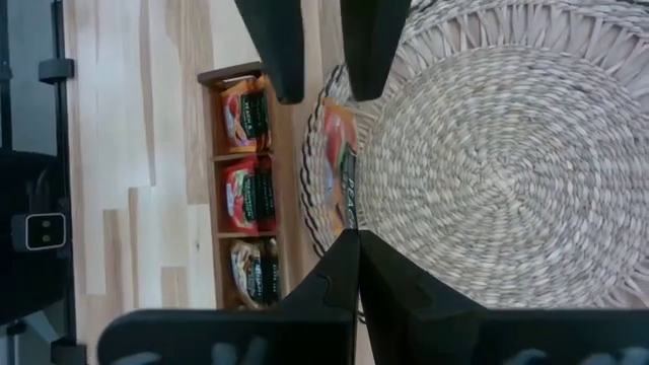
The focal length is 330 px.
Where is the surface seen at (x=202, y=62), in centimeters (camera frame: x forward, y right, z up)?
(39.2, -14.8, 14.7)

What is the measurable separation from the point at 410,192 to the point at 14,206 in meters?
0.483

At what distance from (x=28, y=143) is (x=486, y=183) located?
59.0cm

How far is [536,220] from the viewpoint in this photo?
29.2 cm

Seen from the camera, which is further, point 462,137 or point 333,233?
point 333,233

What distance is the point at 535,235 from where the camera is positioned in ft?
0.959

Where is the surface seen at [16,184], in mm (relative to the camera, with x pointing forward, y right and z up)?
(424, -403, 1)

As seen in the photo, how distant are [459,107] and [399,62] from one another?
75 millimetres

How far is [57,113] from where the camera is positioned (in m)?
0.451

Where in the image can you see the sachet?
(346,215)

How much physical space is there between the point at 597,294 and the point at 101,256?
54.6 cm

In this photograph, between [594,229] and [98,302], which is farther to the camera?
[98,302]

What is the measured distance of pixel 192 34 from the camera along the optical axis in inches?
15.58

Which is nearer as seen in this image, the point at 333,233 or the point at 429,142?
the point at 429,142

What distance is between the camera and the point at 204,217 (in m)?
0.388

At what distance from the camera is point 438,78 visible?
1.041 ft

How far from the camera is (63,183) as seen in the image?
17.47 inches

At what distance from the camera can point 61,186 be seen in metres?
0.442
